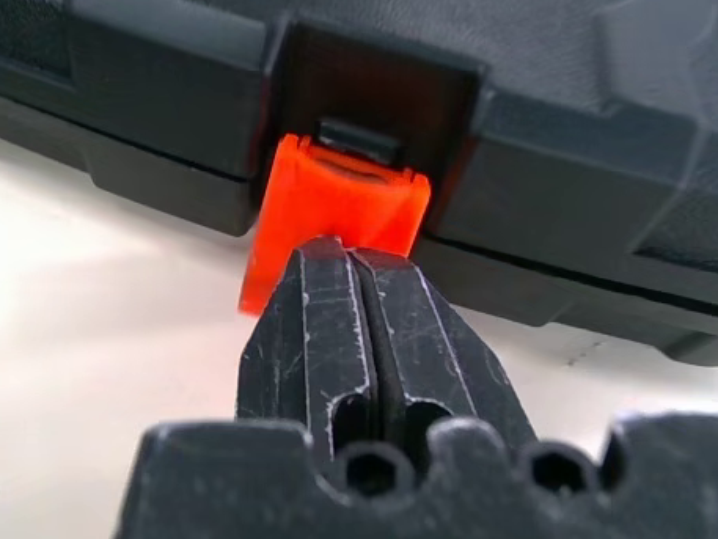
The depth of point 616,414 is 14.7 centimetres.
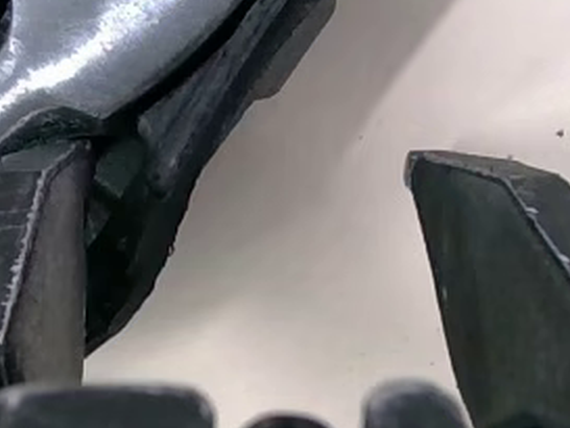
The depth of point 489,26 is 11.7 centimetres.
